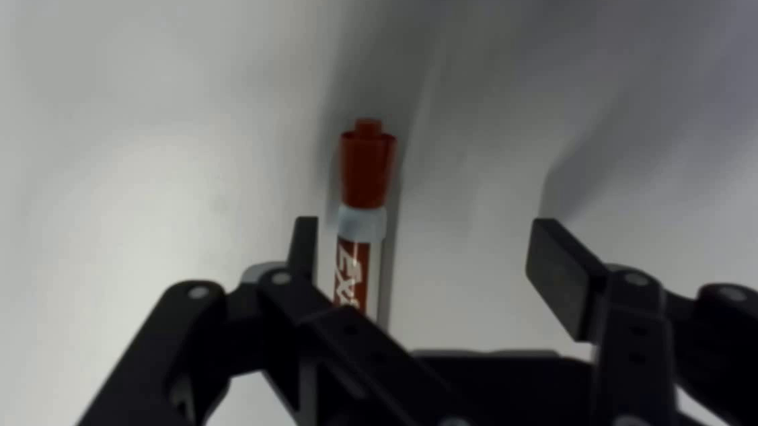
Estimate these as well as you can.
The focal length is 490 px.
distance camera the red label
Don't use digits.

Seven inches.

Could a parallel gripper set to 0.3 inches close around the smooth red cap? Answer yes or no.

No.

